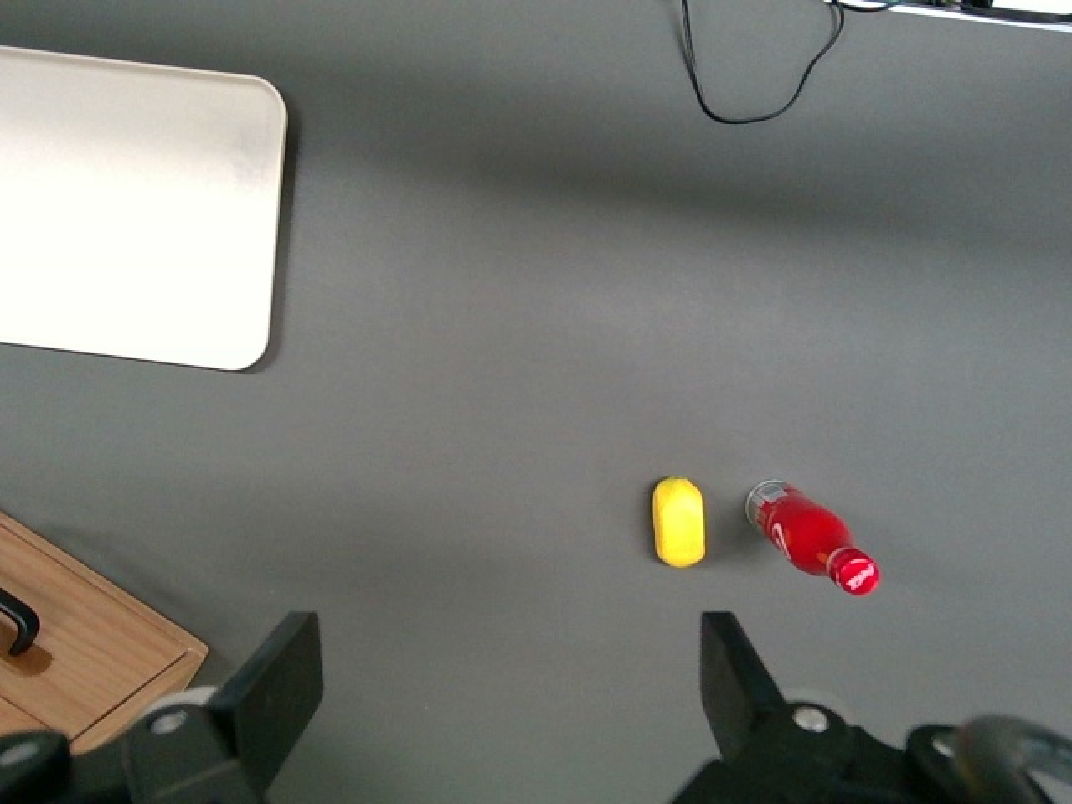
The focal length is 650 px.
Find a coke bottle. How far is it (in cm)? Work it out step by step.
Pixel: (808, 536)
Opposite edges: (791, 561), (836, 516)
Apparent size = sqrt((836 - 791)^2 + (561 - 516)^2) = 64 px
Physical size: about 4.8 cm
Distance = focal length * physical size / apparent size = 650 * 4.8 / 64 = 48.8 cm
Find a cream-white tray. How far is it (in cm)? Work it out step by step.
Pixel: (119, 218)
Opposite edges: (118, 355), (147, 65)
Apparent size = sqrt((147 - 118)^2 + (355 - 65)^2) = 291 px
Physical size: about 26.6 cm
Distance = focal length * physical size / apparent size = 650 * 26.6 / 291 = 59.4 cm
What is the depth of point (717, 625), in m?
0.128
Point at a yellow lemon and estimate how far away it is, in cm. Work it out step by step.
Pixel: (677, 521)
Opposite edges: (678, 476), (678, 566)
Apparent size = 566 - 476 = 90 px
Physical size: about 8.0 cm
Distance = focal length * physical size / apparent size = 650 * 8.0 / 90 = 57.8 cm
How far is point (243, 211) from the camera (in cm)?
58.9
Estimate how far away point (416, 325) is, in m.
0.596
